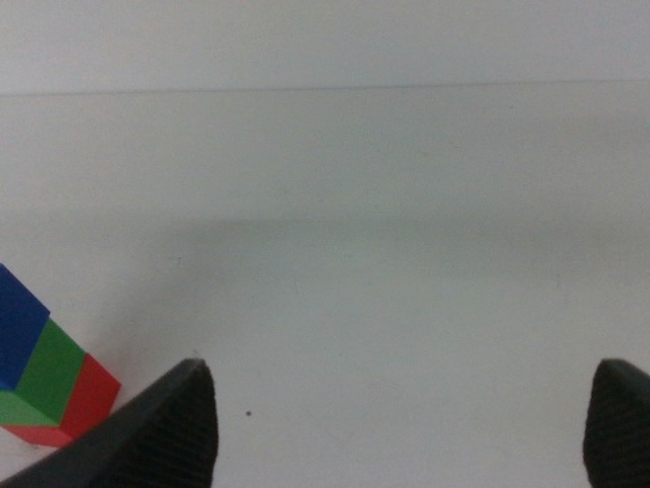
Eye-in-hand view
If you measured straight from the spot at column 427, row 22 to the spot at column 79, row 52 with a ruler, what would you get? Answer in a sentence.
Between the spot at column 427, row 22 and the spot at column 79, row 52, the distance is 34.3 centimetres.

If you measured straight from the spot at column 553, row 64 to the spot at column 448, row 212 with a ruler, what would you get? Answer in a sentence.
Between the spot at column 553, row 64 and the spot at column 448, row 212, the distance is 19.2 centimetres.

If you measured straight from the spot at column 298, row 378 to the spot at column 60, row 98 with a ruler, what would you get? Answer in a sentence.
Between the spot at column 298, row 378 and the spot at column 60, row 98, the distance is 43.1 centimetres.

What's the distance from my viewpoint to the spot at column 627, row 435? Answer in a sentence.
Seen from the camera, the spot at column 627, row 435 lies at a depth of 9.9 centimetres.

Find which of the spot at column 427, row 22 and the spot at column 60, row 98 lies farther from the camera. Answer in a sentence.
Of the spot at column 427, row 22 and the spot at column 60, row 98, the one with the larger depth is the spot at column 60, row 98.

